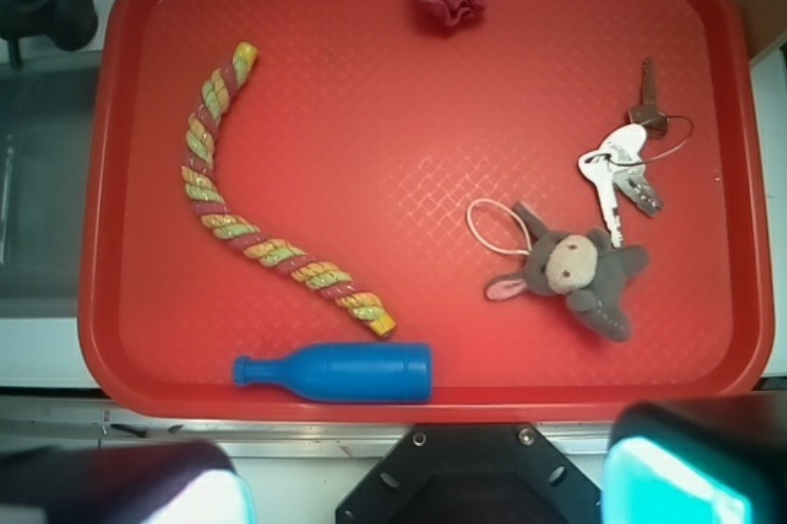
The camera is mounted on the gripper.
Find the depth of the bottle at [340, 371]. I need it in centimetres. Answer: 25.4 centimetres
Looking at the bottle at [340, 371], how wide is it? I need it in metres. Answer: 0.032 metres
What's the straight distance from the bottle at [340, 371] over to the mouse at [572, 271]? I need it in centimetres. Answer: 13.5 centimetres
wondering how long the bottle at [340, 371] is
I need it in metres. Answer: 0.109 metres
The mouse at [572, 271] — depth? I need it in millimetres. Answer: 258 millimetres
